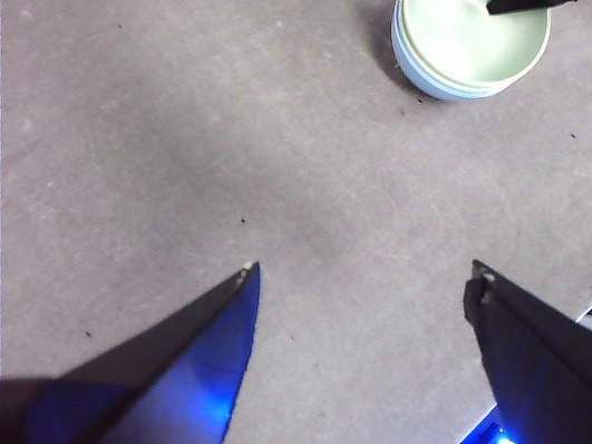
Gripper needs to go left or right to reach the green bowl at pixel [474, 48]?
right
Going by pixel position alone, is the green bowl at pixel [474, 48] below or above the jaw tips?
above
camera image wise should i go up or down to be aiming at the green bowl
up
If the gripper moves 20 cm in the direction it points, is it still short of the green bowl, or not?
yes
